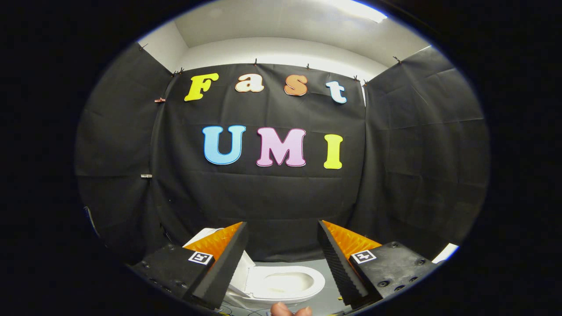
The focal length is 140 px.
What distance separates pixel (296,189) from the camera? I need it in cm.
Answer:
Estimated at 101.1 cm.
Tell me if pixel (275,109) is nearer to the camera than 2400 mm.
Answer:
Yes.
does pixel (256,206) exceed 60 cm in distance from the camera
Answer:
Yes.
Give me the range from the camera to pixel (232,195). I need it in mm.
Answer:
Close to 945 mm.
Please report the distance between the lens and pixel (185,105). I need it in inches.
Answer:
The camera is 36.2 in from pixel (185,105).
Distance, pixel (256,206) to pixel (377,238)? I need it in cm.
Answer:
About 100.4 cm apart.
